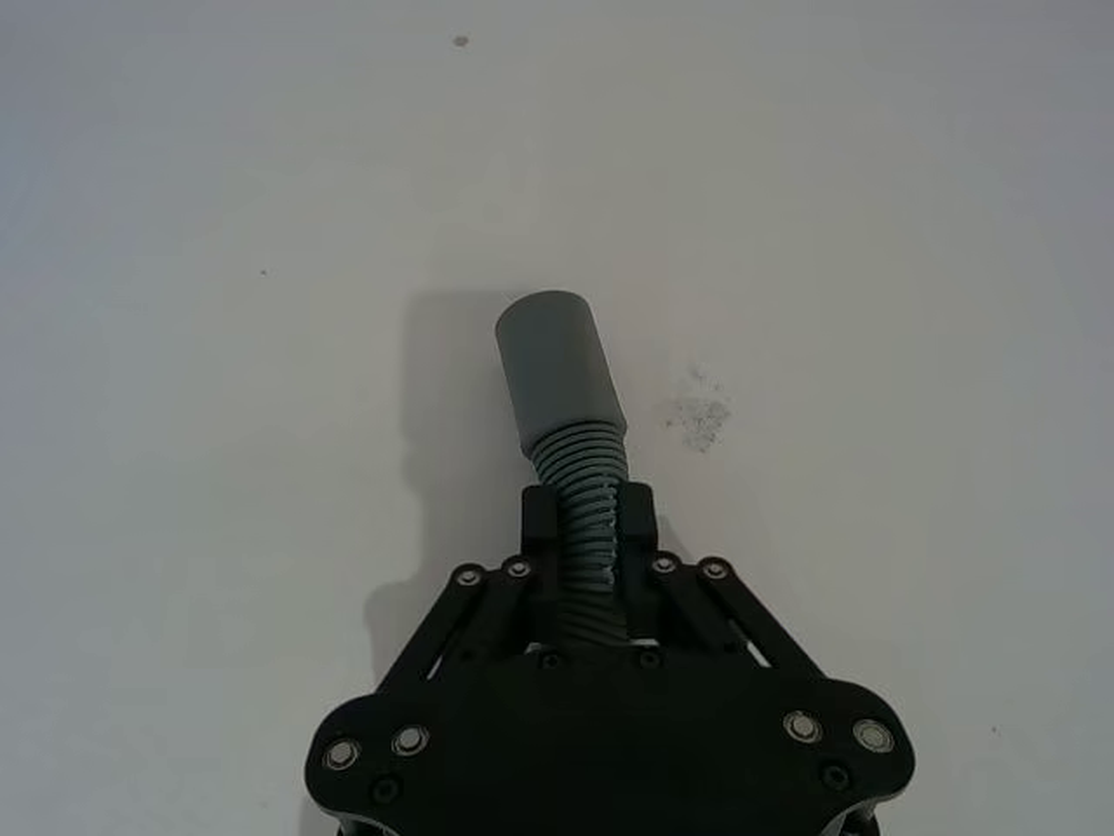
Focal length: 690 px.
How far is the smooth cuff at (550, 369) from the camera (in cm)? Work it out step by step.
Actual size ≈ 2.7 cm
Edges: (507, 382), (603, 355)
Apparent size = √((603 − 507)² + (382 − 355)²) = 100 px
Distance = focal length × actual size ÷ apparent size = 690 × 2.7 ÷ 100 = 18.6 cm
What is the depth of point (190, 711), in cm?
18.5
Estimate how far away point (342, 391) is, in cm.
21.8
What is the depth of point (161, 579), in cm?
19.8
